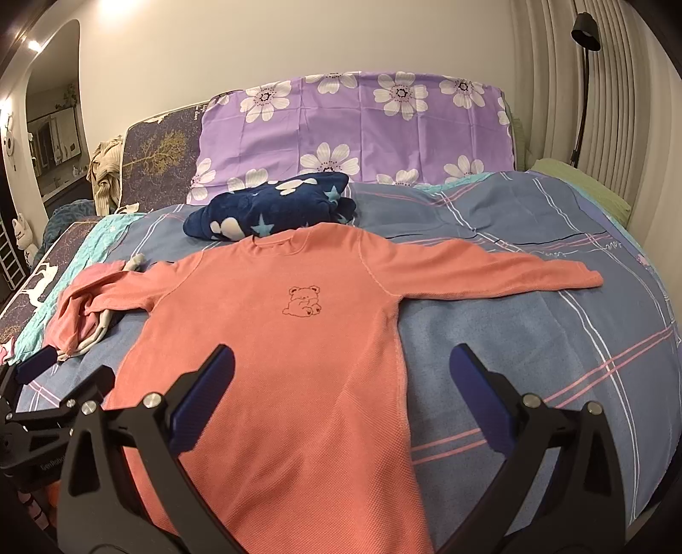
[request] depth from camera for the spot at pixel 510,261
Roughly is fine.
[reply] It's roughly 0.34m from the lens.
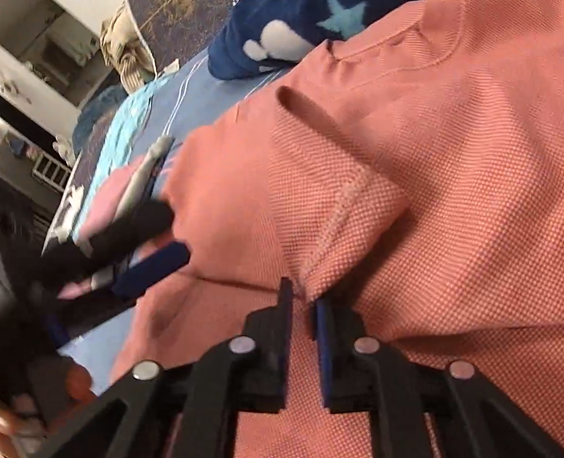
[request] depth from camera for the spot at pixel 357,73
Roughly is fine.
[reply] It's roughly 0.19m from the lens.
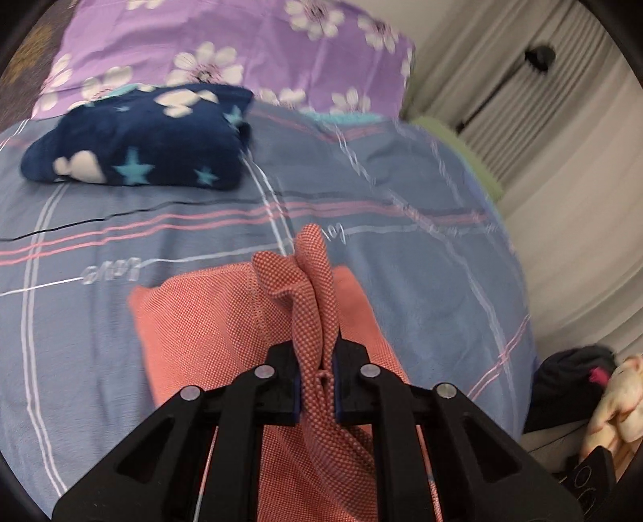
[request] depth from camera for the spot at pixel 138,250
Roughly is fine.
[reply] It's roughly 0.19m from the lens.
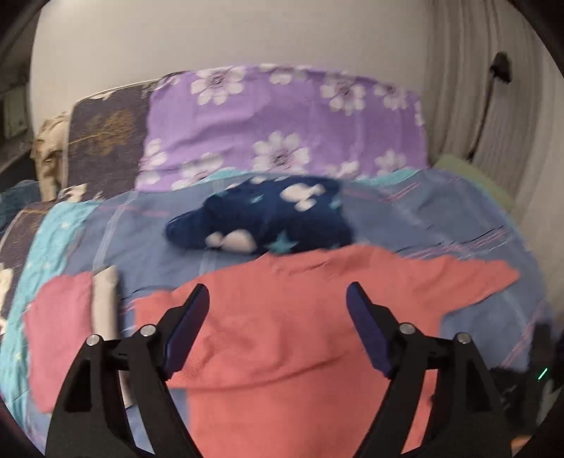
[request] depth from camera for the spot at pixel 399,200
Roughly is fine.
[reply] It's roughly 0.68m from the lens.
